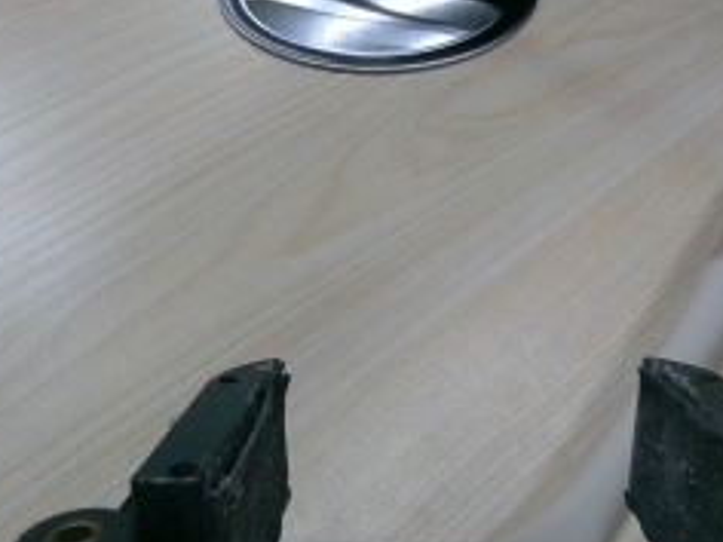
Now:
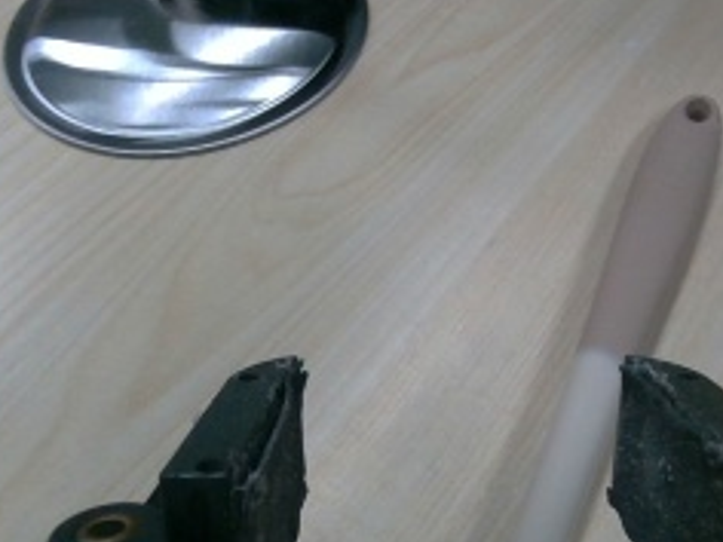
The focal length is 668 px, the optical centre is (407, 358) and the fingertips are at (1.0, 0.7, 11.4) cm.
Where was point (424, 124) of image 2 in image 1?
[578, 82]
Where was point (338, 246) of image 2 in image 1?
[490, 160]
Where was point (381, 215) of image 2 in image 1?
[531, 143]
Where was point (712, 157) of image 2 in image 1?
out of view
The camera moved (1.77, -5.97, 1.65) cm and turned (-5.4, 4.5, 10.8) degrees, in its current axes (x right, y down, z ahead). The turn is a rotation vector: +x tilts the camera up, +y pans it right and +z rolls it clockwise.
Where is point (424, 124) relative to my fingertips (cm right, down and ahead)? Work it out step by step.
Match in image 1: (578, 82)
Lens distortion: small
Corrected for the turn = (578, 82) rotated by (5.4, -4.5, -10.8) degrees = (468, -14)
Disparity in y = -14 - 124 = -138 px
Pixels from centre = -14 - 358 = -372 px
Depth = (focal length · move down - pixels from centre · move ahead) / disparity = (668 · (-5.97) - (-372) · 1.65) / (-138) = (-3987.96 - (-613.8)) / (-138) = -3374.16 / (-138) = 24.5 cm
Right of the camera = (x - centre x) · depth / focal length = (424 - 407) · 24.5 / 668 = 0.6 cm
Down from the camera = (y - centre y) · depth / focal length = (124 - 358) · 24.5 / 668 = -8.6 cm
Offset = (right, down, depth) - fingertips = (0.6, -8.6, 24.5) - (1.0, 0.7, 11.4) = (-0.4, -9.3, 13.1) cm
Between the fingers? no
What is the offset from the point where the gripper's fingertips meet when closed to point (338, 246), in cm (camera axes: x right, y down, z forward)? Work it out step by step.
Match in image 1: (490, 160)
Lens distortion: small
Corrected for the turn = (490, 160) rotated by (5.4, -4.5, -10.8) degrees = (394, 83)
Disparity in y = 83 - 246 = -163 px
Pixels from centre = 83 - 358 = -275 px
Depth = (focal length · move down - pixels from centre · move ahead) / disparity = (668 · (-5.97) - (-275) · 1.65) / (-163) = (-3987.96 - (-453.75)) / (-163) = -3534.21 / (-163) = 21.7 cm
Right of the camera = (x - centre x) · depth / focal length = (338 - 407) · 21.7 / 668 = -2.2 cm
Down from the camera = (y - centre y) · depth / focal length = (246 - 358) · 21.7 / 668 = -3.6 cm
Offset = (right, down, depth) - fingertips = (-2.2, -3.6, 21.7) - (1.0, 0.7, 11.4) = (-3.2, -4.3, 10.3) cm
Between the fingers? no
